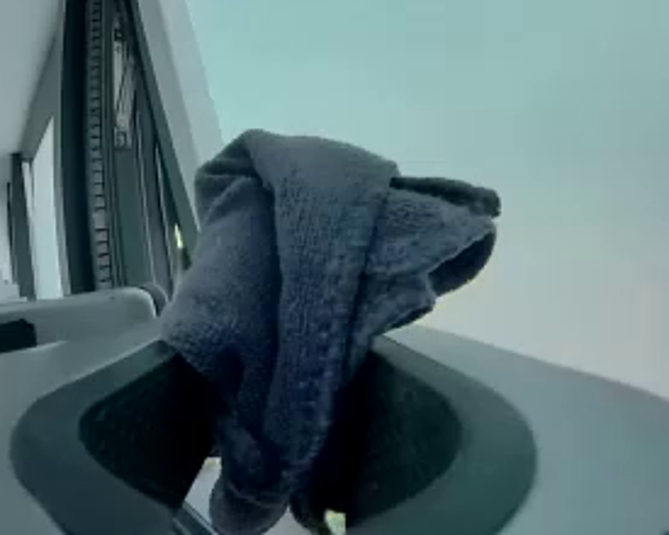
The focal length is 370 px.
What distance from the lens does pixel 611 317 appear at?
234 millimetres

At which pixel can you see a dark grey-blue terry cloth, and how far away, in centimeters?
[315,244], 8.5 centimeters

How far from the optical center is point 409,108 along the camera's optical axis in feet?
0.867

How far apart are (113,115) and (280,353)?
438 mm

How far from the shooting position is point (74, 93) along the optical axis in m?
0.362

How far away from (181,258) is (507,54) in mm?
438

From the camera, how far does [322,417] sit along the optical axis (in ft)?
0.292

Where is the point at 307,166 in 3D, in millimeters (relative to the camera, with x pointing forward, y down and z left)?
(91, -25, 7)

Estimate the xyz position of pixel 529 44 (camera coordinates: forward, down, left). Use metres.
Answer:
(0.196, -0.133, -0.132)

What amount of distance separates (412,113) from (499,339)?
0.189 metres

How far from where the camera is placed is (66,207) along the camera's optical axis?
1.230ft

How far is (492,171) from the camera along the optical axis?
0.247 m

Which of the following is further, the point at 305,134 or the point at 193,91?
the point at 193,91

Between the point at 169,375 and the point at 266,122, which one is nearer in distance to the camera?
the point at 169,375

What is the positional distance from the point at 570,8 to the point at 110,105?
48.0 centimetres

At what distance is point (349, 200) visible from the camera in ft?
0.282

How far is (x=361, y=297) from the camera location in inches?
3.39

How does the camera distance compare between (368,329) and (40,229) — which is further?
(40,229)
